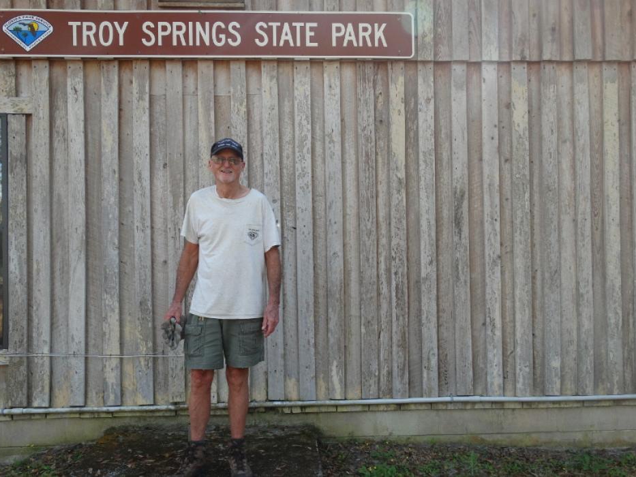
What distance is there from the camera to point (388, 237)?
15.6 feet

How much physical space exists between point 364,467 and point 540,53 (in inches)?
139

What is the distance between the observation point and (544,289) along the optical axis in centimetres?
482

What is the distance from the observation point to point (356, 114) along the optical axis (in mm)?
4754

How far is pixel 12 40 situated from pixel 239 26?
1727 millimetres

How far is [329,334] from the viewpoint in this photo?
15.5 ft

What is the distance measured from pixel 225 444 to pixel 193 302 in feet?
4.10

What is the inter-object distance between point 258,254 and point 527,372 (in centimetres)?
254

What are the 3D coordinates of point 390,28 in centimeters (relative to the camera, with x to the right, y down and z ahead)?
(58, -166, 469)

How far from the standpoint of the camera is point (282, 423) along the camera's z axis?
4723 mm

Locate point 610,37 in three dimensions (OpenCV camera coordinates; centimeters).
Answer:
(238, -163, 481)

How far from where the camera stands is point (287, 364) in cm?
471

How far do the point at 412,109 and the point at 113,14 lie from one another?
96.1 inches

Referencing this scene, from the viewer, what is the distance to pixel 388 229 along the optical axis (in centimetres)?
477

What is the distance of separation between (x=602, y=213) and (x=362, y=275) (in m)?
2.04

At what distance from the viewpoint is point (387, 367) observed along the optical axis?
4754 millimetres

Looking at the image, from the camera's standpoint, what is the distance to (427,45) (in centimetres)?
475

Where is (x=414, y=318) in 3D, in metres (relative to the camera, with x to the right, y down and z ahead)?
(0.78, 0.65, 4.79)
